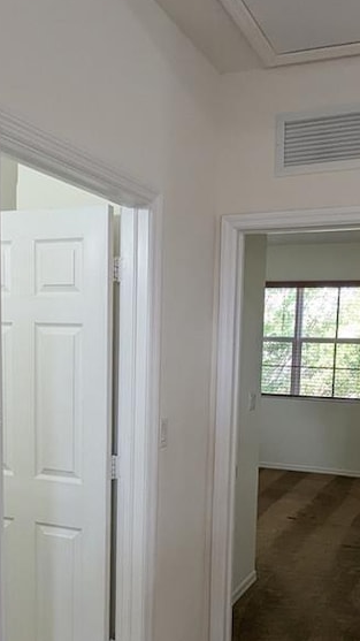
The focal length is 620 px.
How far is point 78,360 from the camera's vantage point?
237 centimetres

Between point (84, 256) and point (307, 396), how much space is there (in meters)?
5.59

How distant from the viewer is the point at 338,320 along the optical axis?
289 inches

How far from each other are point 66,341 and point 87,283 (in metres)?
0.24

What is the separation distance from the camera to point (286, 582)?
3.89 meters

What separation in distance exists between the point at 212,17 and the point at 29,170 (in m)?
0.94

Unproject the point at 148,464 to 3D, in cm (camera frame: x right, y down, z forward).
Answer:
(-12, 55, 231)

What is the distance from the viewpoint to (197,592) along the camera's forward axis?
109 inches

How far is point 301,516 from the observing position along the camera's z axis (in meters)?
5.50

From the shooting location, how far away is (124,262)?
7.69 feet

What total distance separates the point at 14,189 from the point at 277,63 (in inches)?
49.6

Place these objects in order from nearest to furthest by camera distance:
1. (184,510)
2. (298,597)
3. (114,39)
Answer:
(114,39) → (184,510) → (298,597)

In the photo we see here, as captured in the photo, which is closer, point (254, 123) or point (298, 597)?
point (254, 123)

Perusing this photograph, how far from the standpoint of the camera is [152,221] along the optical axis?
235 centimetres

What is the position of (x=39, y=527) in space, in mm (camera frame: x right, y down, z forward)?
(-565, 836, 2428)

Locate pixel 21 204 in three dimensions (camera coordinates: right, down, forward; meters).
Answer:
(-0.67, -0.48, 2.80)

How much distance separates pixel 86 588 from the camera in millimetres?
2328

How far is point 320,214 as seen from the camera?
8.94ft

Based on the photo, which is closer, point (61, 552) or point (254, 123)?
point (61, 552)

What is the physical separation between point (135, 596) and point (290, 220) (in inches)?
67.3

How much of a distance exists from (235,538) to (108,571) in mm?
1444

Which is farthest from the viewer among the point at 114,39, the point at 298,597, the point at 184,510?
the point at 298,597

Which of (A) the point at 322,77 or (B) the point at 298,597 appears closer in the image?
(A) the point at 322,77
